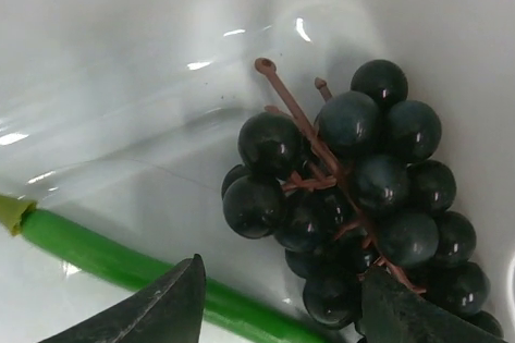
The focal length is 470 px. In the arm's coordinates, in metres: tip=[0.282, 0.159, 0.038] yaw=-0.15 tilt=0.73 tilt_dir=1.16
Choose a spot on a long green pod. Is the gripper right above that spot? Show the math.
Long green pod: pixel (123, 267)
Spot straight below the gripper: (269, 260)
Gap right in the picture: about -0.049 m
Gap up in the picture: about 0.003 m
Picture right, in the arm's axes = (cos(yaw), sin(yaw)) = (cos(-0.15), sin(-0.15)) = (0.989, -0.149)
Picture up, in the arm's axes = (-sin(yaw), cos(yaw)) = (0.149, 0.989)
Move = gap right * picture right + gap up * picture up = -0.049 * (0.989, -0.149) + 0.003 * (0.149, 0.989) = (-0.048, 0.010) m
New position = tip + move = (0.282, 0.159) + (-0.048, 0.010) = (0.234, 0.169) m
Distance to move = sqrt((-0.048)^2 + 0.010^2) = 0.049 m
Lined up (within 0.02 m)? 0.049 >= 0.02, so no
